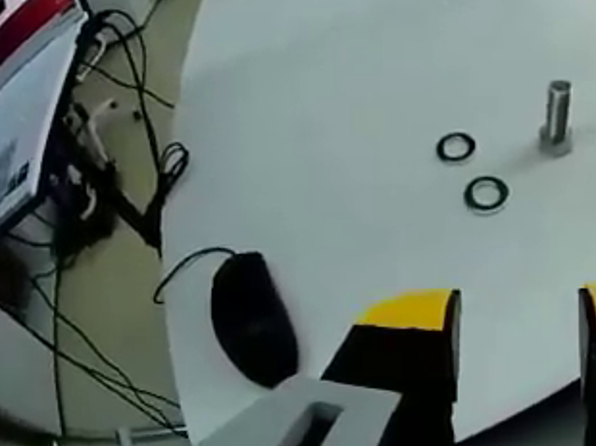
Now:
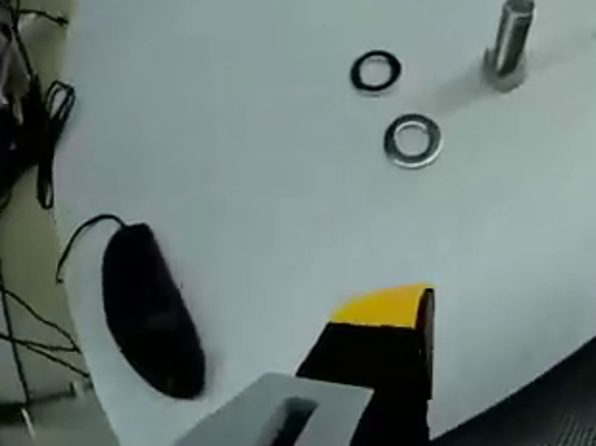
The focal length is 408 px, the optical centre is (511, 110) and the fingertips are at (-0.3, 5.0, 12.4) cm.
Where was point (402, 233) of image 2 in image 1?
[476, 263]
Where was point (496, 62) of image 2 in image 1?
[549, 134]
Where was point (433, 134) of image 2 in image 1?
[502, 190]
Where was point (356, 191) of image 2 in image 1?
[440, 232]
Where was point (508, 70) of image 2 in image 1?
[559, 139]
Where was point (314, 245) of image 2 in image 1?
[403, 272]
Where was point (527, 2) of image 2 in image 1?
[565, 84]
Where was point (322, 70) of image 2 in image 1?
[411, 146]
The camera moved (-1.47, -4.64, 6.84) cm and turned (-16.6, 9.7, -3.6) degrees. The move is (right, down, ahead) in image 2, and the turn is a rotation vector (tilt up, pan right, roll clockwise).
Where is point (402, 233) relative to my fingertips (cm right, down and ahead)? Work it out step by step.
In image 1: (476, 263)
Lens distortion: small
With the camera's turn undone = (476, 263) rotated by (16.6, -9.7, 3.6) degrees = (403, 136)
Parallax in y = 136 - 233 = -97 px
Pixels from centre = 136 - 110 = 26 px
Depth = (focal length * move down - pixels from centre * move ahead) / parallax = (408 * (-4.64) - 26 * 6.84) / (-97) = (-1893.12 - 177.84) / (-97) = -2070.96 / (-97) = 21.4 cm
Right of the camera ≈ -6.0 cm
Down from the camera ≈ 6.8 cm
Offset = (right, down, depth) - fingertips = (-6.0, 6.8, 21.4) - (-0.3, 5.0, 12.4) = (-5.7, 1.8, 9.0) cm
Between the fingers? no
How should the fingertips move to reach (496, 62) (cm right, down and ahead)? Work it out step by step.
In image 1: (549, 134)
Lens distortion: small
With the camera's turn undone = (549, 134) rotated by (16.6, -9.7, 3.6) degrees = (482, 14)
Parallax in y = 14 - 62 = -48 px
Pixels from centre = 14 - 110 = -96 px
Depth = (focal length * move down - pixels from centre * move ahead) / parallax = (408 * (-4.64) - (-96) * 6.84) / (-48) = (-1893.12 - (-656.64)) / (-48) = -1236.48 / (-48) = 25.8 cm
Right of the camera = (x - centre x) * depth / focal length = (496 - 511) * 25.8 / 408 = -0.9 cm
Down from the camera = (y - centre y) * depth / focal length = (62 - 110) * 25.8 / 408 = -3.0 cm
Offset = (right, down, depth) - fingertips = (-0.9, -3.0, 25.8) - (-0.3, 5.0, 12.4) = (-0.6, -8.0, 13.4) cm
Between the fingers? no
